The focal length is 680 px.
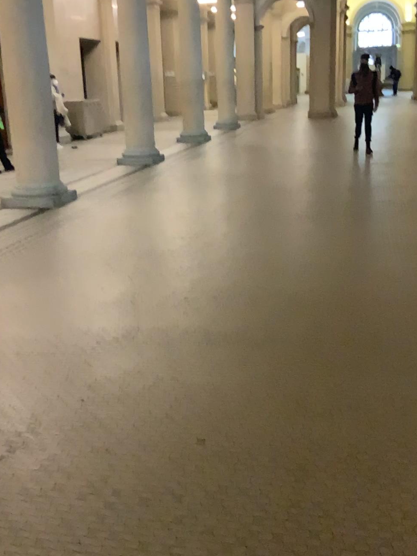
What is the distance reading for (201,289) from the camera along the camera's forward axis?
16.3ft

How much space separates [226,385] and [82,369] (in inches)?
32.2

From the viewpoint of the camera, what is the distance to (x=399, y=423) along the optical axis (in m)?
3.02

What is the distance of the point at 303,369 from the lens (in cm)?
361

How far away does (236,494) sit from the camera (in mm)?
2566

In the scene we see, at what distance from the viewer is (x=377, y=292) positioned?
471 centimetres

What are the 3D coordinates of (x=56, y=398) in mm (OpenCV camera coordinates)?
(-750, 594, 3402)

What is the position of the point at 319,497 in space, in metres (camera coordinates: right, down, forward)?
(0.41, 0.80, 2.52)

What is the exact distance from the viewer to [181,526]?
2397mm

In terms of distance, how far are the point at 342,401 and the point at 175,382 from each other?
856 mm

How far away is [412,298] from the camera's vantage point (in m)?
4.57

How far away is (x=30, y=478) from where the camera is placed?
2.72 m

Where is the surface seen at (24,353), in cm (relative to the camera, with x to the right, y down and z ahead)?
(-106, 43, 396)

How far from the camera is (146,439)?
9.79 ft
